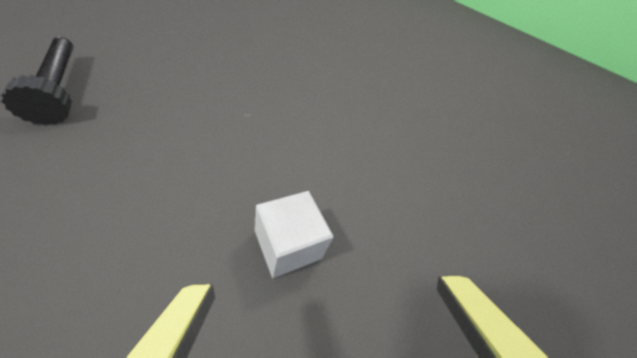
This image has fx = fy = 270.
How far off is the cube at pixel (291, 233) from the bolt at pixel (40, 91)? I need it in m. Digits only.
0.171
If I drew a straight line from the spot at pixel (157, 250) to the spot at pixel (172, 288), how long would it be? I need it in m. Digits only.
0.023
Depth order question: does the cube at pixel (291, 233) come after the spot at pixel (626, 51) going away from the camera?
No.
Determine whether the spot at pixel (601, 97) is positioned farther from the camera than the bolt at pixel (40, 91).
Yes.
